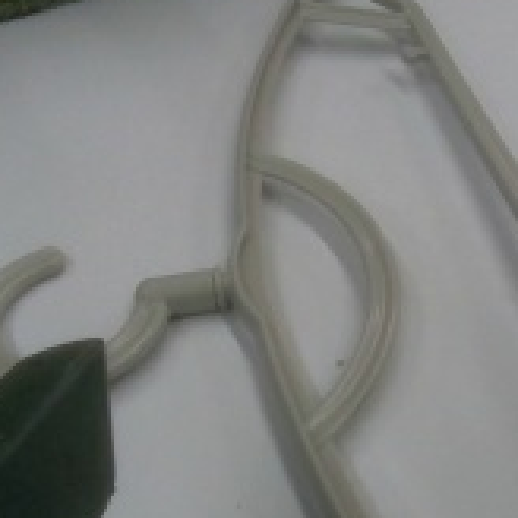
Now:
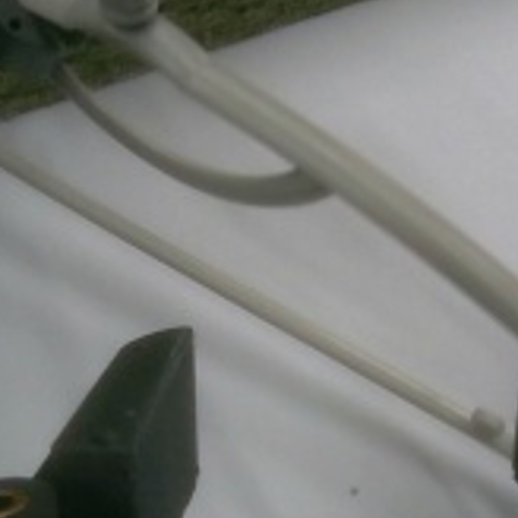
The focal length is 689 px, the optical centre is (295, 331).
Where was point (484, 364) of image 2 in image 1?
[479, 245]
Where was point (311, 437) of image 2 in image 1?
[295, 312]
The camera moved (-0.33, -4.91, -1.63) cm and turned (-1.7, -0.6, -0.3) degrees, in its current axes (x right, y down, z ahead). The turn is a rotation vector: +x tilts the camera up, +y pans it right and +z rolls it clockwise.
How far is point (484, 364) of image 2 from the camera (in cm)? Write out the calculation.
In image 1: (479, 245)
Lens distortion: small
Without the rotation = (479, 245) rotated by (1.7, 0.6, 0.3) degrees = (488, 225)
Shift in y = 225 - 364 = -139 px
Pixels from centre = 225 - 331 = -106 px
Depth = (focal length * move down - pixels from centre * move ahead) / shift = (689 * (-4.91) - (-106) * (-1.63)) / (-139) = (-3382.99 - 172.78) / (-139) = -3555.77 / (-139) = 25.6 cm
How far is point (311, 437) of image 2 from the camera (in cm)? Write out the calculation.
In image 1: (295, 312)
Lens distortion: small
Without the rotation = (295, 312) rotated by (1.7, 0.6, 0.3) degrees = (302, 292)
Shift in y = 292 - 437 = -145 px
Pixels from centre = 292 - 331 = -39 px
Depth = (focal length * move down - pixels from centre * move ahead) / shift = (689 * (-4.91) - (-39) * (-1.63)) / (-145) = (-3382.99 - 63.57) / (-145) = -3446.56 / (-145) = 23.8 cm
